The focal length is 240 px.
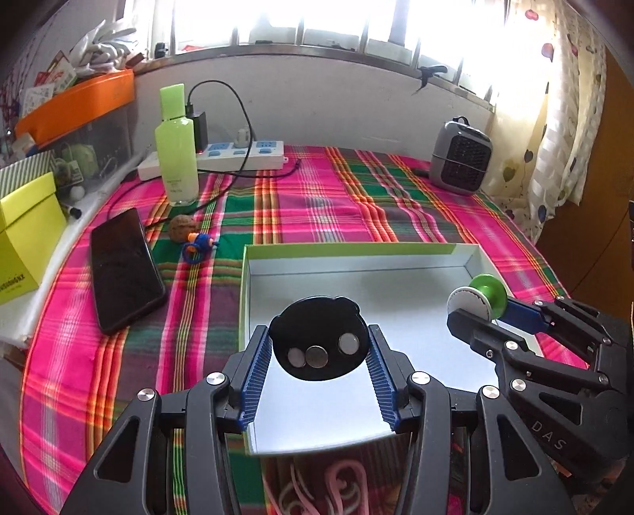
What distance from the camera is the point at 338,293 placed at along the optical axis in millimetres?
205

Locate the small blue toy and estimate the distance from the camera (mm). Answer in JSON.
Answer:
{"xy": [198, 245], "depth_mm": 204}

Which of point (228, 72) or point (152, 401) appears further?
point (228, 72)

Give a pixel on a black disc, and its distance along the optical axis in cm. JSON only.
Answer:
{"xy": [319, 336], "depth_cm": 10.9}

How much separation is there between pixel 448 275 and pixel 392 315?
94mm

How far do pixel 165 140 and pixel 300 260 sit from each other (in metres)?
0.206

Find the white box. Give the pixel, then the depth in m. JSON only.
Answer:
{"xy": [467, 263], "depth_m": 0.243}

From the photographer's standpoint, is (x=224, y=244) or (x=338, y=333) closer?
(x=338, y=333)

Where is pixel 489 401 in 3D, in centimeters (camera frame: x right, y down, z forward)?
(5.7, 4.4, 5.7)

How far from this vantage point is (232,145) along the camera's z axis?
1.185 feet

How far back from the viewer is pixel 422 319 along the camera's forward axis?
19.7 centimetres

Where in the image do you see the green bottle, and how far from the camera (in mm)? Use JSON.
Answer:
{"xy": [176, 159], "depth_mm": 228}

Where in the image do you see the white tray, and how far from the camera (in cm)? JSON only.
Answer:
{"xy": [357, 262], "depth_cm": 21.5}

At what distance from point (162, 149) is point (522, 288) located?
48.1 centimetres

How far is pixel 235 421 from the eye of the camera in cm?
6.3

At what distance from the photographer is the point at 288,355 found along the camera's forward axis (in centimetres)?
11.1

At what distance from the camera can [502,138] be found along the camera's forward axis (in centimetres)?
48.1

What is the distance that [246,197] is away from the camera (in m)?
0.289

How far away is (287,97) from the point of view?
0.432m

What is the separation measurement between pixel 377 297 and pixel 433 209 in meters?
0.210

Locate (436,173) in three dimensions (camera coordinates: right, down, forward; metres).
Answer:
(0.216, -0.173, 0.379)

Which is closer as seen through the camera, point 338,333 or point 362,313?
point 338,333
